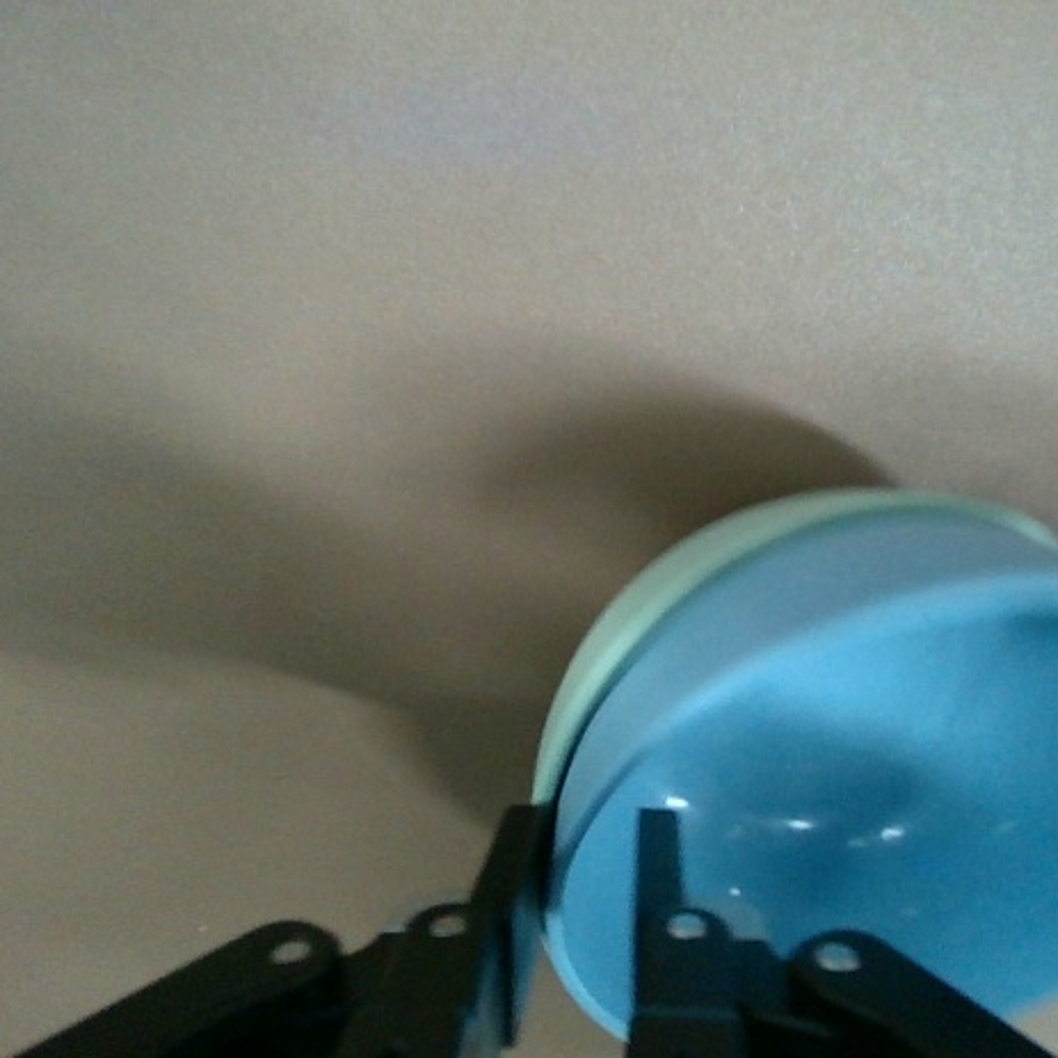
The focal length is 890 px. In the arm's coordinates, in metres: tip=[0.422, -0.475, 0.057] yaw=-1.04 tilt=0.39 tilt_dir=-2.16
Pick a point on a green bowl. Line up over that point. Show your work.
Green bowl: at (652, 613)
Going straight down, the gripper lands at: (591, 893)
Offset right in the picture: about 0.016 m
Offset up in the picture: about 0.046 m
Picture right, in the arm's axes = (cos(yaw), sin(yaw)) = (cos(-1.04), sin(-1.04)) = (0.506, -0.862)
Picture up, in the arm's axes = (-sin(yaw), cos(yaw)) = (0.862, 0.506)
Move = offset right * picture right + offset up * picture up = 0.016 * (0.506, -0.862) + 0.046 * (0.862, 0.506) = (0.048, 0.009) m
Target = tip + move = (0.422, -0.475) + (0.048, 0.009) = (0.470, -0.466) m
Distance to move = sqrt(0.048^2 + 0.009^2) = 0.049 m
Already lined up (within 0.02 m)? 0.049 >= 0.02, so no
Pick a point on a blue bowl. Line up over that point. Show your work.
Blue bowl: at (938, 778)
Going straight down, the gripper lands at: (591, 893)
Offset right in the picture: about 0.080 m
Offset up in the picture: about -0.003 m
Picture right, in the arm's axes = (cos(yaw), sin(yaw)) = (cos(-1.04), sin(-1.04)) = (0.506, -0.862)
Picture up, in the arm's axes = (-sin(yaw), cos(yaw)) = (0.862, 0.506)
Move = offset right * picture right + offset up * picture up = 0.080 * (0.506, -0.862) + (-0.003) * (0.862, 0.506) = (0.038, -0.070) m
Target = tip + move = (0.422, -0.475) + (0.038, -0.070) = (0.460, -0.545) m
Distance to move = sqrt(0.038^2 + (-0.070)^2) = 0.080 m
Already lined up (within 0.02 m)? 0.080 >= 0.02, so no
